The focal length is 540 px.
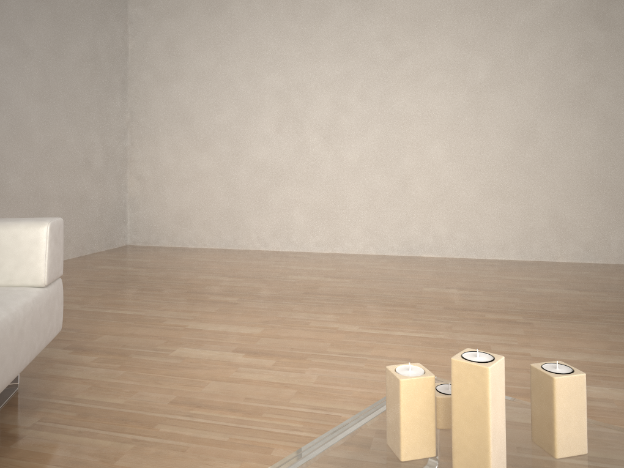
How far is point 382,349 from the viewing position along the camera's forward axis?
2291 mm

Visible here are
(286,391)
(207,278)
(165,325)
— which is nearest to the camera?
(286,391)

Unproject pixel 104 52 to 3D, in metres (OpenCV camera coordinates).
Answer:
(-1.88, -1.62, 4.65)

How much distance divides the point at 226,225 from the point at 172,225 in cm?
55

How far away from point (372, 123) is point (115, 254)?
2.46 metres

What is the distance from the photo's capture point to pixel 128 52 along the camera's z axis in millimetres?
4986

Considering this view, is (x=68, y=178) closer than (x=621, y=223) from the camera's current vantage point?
No

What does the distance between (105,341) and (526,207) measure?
3225mm

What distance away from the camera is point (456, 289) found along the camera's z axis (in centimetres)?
334

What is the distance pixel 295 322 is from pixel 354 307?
0.40 meters

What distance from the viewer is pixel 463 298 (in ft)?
10.2

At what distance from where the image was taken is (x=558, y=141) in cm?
410

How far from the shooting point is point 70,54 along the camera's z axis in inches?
167

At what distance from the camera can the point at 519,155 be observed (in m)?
4.19

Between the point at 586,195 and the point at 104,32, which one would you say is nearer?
the point at 586,195

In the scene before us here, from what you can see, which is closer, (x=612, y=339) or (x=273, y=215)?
(x=612, y=339)

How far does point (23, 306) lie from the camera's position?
1527mm

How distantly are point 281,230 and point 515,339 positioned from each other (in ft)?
8.85

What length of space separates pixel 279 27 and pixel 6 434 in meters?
3.85

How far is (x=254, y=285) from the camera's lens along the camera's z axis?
347 centimetres

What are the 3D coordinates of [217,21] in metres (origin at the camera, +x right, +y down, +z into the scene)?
(-0.88, -1.95, 4.72)

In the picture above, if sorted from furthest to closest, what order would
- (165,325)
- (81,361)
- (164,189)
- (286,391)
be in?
1. (164,189)
2. (165,325)
3. (81,361)
4. (286,391)

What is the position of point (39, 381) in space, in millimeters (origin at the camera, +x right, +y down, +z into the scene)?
(-954, 507, 1981)
